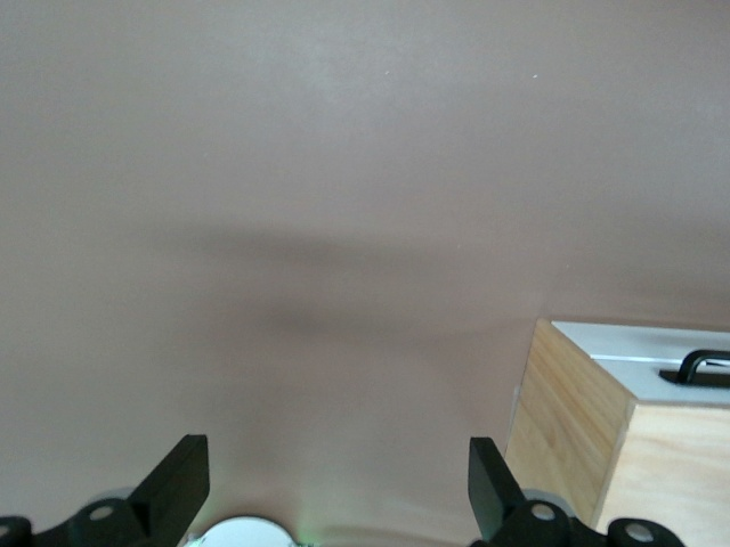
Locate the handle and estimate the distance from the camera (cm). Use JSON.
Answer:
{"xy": [698, 367], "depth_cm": 46.4}

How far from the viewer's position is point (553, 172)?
525mm

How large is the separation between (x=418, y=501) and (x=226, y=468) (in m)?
0.287

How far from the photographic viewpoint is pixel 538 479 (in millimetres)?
546

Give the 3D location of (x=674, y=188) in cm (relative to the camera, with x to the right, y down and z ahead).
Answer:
(37.9, -11.1, 54.2)

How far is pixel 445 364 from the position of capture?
0.593 m

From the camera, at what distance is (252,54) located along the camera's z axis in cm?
46.1

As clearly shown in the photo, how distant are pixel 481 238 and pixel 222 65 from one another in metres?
0.351

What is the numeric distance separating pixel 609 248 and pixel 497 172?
0.182 meters

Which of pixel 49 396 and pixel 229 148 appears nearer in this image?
pixel 229 148

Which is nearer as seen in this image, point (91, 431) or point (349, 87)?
point (349, 87)

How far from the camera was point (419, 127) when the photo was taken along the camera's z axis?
0.497 m

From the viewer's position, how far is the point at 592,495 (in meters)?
0.441

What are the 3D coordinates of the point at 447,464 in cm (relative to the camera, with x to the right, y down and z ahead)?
(11.6, 27.2, 64.5)

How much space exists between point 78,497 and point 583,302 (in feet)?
2.450

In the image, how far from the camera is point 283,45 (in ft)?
1.512

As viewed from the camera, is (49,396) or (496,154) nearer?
(496,154)

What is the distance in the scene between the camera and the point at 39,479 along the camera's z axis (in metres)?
0.604
